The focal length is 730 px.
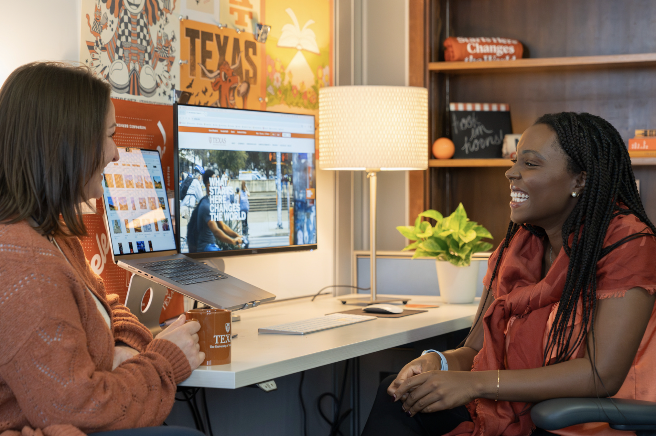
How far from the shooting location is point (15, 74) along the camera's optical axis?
1213mm

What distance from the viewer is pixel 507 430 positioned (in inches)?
57.1

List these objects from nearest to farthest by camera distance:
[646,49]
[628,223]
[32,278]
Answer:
[32,278], [628,223], [646,49]

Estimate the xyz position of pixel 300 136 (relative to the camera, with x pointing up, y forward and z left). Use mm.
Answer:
(251, 2244, 84)

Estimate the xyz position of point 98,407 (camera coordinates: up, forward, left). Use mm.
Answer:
(-279, 1074, 338)

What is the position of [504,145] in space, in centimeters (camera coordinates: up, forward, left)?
(28, 283, -68)

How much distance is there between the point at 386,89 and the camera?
235 cm

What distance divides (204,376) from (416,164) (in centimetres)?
130

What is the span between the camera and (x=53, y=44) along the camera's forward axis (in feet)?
5.72

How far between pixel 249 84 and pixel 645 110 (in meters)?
1.54

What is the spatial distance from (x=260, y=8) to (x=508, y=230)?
1.16 m

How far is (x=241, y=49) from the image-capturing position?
2.32m

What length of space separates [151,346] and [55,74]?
49 centimetres

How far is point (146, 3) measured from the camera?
1990 millimetres

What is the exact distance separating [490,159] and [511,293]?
1248mm

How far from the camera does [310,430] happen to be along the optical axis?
2.61 metres

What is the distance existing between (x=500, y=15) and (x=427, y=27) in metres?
0.39

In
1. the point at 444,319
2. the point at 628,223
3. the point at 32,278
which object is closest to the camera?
the point at 32,278

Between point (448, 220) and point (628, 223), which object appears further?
point (448, 220)

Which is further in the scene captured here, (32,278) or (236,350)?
(236,350)

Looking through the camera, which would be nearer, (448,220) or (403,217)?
(448,220)

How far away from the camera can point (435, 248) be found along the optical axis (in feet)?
7.66

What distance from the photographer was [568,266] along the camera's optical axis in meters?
1.48
